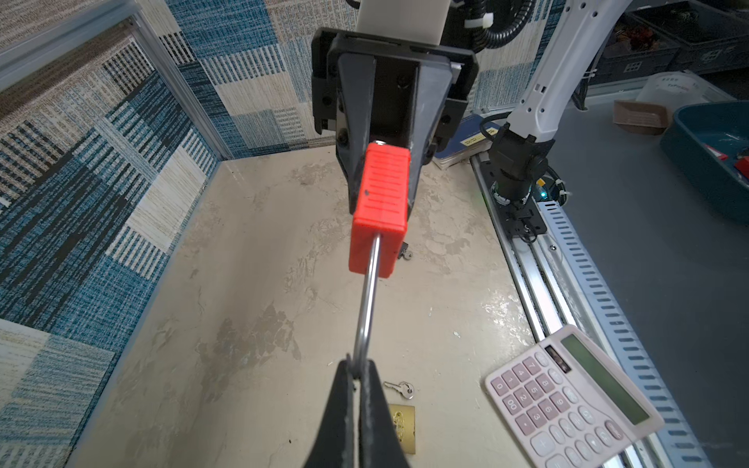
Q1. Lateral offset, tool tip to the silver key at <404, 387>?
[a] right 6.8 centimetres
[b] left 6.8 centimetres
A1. [a]

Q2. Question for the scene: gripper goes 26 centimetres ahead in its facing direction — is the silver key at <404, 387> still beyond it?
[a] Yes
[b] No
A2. [b]

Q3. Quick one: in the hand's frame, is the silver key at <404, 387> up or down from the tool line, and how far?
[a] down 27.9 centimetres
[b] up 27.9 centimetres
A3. [a]

